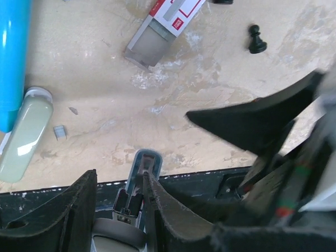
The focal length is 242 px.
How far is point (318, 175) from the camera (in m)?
0.12
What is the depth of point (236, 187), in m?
0.50
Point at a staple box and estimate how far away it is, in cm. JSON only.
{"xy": [166, 26], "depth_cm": 25.0}
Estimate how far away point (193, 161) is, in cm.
43.5
